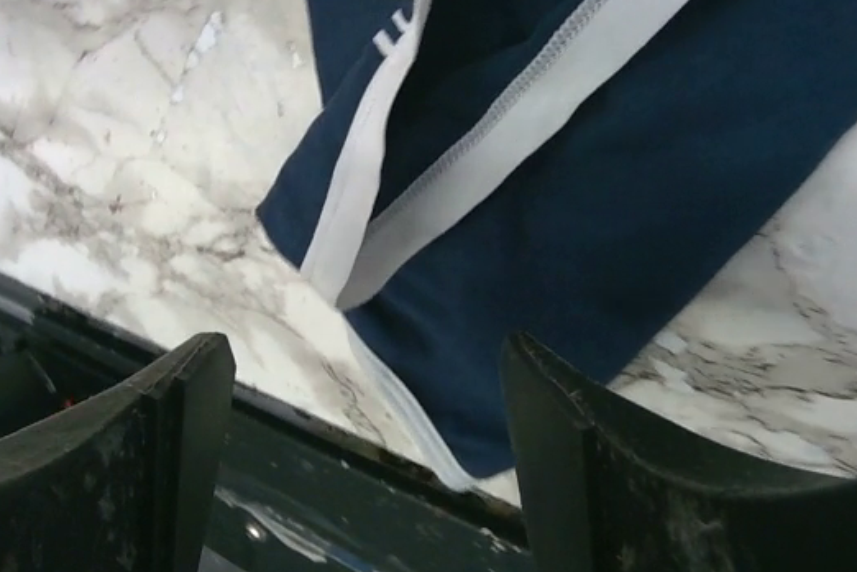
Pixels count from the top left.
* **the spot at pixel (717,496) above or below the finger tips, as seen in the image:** Below.
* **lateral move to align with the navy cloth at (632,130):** 60 millimetres right.
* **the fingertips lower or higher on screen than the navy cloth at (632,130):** Lower.
